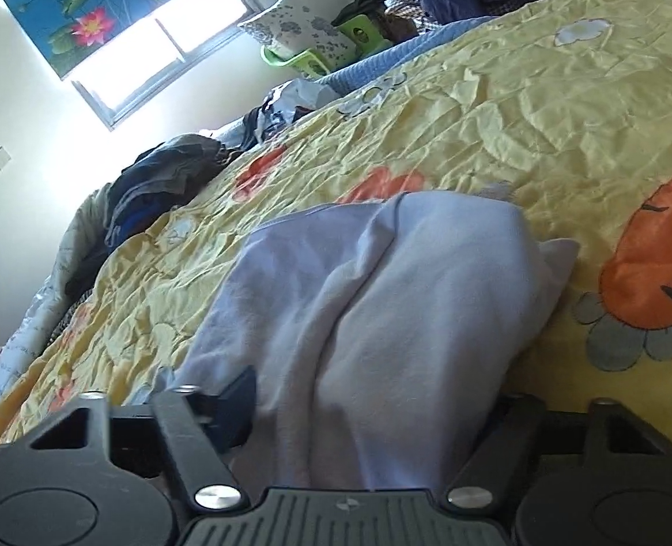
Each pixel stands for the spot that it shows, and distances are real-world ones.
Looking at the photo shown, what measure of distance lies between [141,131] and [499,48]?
202.6cm

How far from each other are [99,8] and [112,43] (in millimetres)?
236

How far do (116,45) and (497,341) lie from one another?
2.411 meters

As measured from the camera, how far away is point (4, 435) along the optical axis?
1.710ft

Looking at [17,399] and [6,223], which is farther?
[6,223]

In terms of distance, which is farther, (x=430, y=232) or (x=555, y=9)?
(x=555, y=9)

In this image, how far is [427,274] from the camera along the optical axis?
12.5 centimetres

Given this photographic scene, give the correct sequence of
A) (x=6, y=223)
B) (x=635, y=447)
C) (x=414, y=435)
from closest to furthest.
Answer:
1. (x=635, y=447)
2. (x=414, y=435)
3. (x=6, y=223)

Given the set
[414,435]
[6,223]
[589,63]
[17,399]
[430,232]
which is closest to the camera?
[414,435]

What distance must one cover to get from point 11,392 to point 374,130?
0.754 m

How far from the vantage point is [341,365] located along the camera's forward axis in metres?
0.122

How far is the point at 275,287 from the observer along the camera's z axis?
209mm

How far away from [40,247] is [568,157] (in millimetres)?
2235

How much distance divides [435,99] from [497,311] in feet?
1.068

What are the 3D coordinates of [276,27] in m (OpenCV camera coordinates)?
(-0.300, -1.209, 1.869)

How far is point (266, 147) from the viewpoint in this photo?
0.691m

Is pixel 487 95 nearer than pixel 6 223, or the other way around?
pixel 487 95

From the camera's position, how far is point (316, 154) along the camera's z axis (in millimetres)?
470

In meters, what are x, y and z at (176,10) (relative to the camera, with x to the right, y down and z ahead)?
(-0.890, -1.442, 1.934)

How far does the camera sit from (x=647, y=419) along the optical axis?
0.305 feet

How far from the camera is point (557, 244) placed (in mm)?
147

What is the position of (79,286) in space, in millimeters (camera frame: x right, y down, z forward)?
(-647, 35, 948)

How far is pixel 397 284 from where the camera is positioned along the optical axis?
131 millimetres
